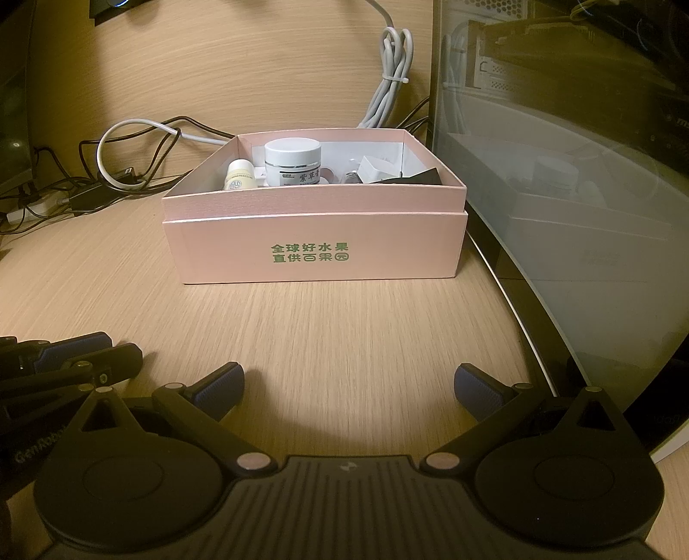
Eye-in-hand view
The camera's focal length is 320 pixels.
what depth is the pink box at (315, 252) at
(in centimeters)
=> 20.1
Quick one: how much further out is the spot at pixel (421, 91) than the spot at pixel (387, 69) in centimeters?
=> 4.6
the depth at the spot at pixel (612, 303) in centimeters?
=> 8.9
